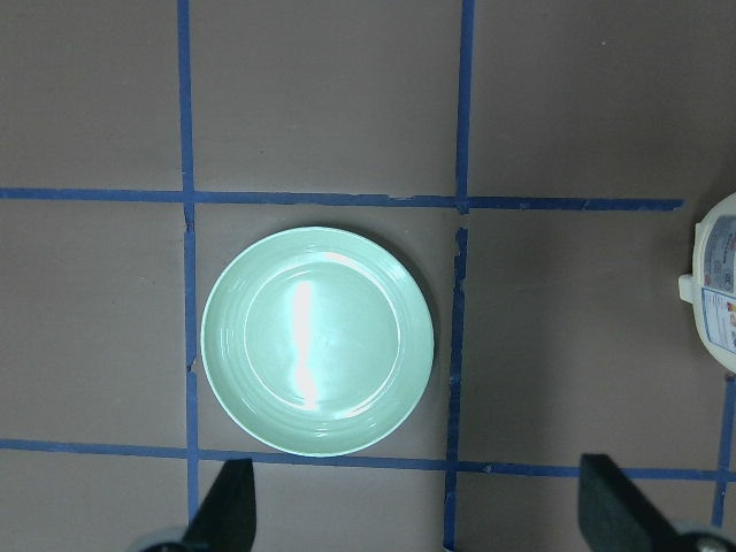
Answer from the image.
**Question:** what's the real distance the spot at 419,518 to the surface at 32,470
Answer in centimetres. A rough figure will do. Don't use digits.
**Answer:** thirty-eight centimetres

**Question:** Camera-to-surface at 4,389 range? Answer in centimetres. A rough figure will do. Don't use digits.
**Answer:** fifty-one centimetres

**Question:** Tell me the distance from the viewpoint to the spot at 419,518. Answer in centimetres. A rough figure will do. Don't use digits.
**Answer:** fifty centimetres

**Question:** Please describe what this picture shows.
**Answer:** A round pale green plate sits on a grey surface marked with a grid of blue lines, with part of a white object bearing labels at the right edge and two dark gripper fingers at the bottom.

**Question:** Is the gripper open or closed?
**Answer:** Open

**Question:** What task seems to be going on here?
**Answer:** Possibly picking up or placing a plate

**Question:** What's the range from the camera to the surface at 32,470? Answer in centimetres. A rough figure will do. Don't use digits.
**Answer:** fifty-two centimetres

